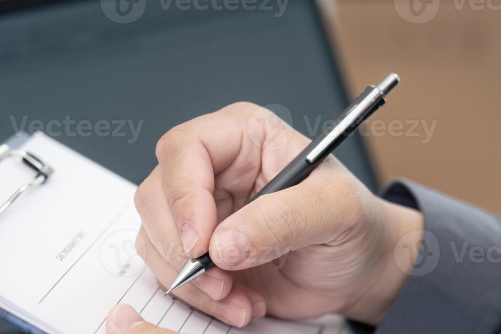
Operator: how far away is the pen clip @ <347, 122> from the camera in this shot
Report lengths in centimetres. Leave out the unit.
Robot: 42.1
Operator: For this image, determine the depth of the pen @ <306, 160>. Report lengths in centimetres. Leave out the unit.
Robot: 41.8
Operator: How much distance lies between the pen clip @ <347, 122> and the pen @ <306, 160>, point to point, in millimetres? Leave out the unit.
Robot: 25
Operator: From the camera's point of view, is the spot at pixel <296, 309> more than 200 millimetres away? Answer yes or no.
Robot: Yes
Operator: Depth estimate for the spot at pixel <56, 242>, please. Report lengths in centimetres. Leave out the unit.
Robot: 40.3
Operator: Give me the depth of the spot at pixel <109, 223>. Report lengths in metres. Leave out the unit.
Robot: 0.426
